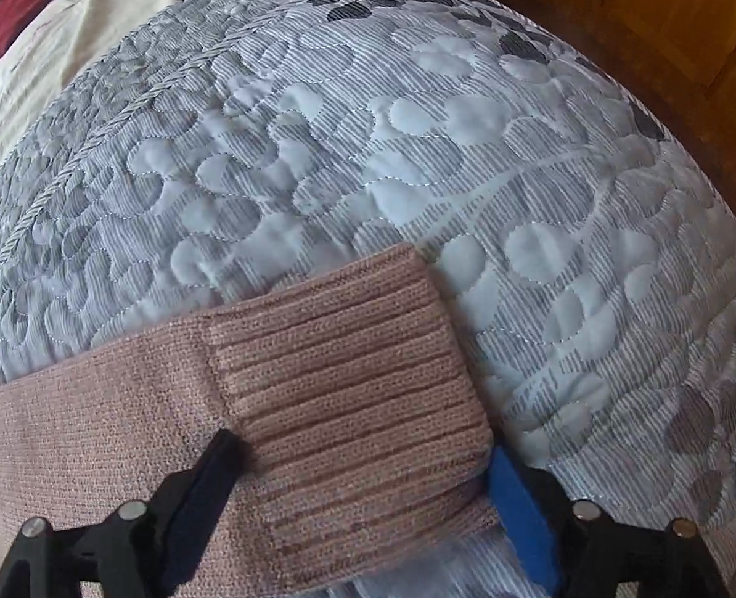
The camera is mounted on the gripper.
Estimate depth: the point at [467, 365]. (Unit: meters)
Around 0.112 meters.
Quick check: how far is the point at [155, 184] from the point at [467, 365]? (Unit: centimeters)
Somewhere around 13.8 centimeters.
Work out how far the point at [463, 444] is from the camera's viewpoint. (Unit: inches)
3.9 inches, roughly.
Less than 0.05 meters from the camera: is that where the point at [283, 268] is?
no
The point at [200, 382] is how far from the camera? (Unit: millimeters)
About 109 millimeters from the camera.
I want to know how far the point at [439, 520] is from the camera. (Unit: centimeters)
Estimated at 9.7 centimeters.
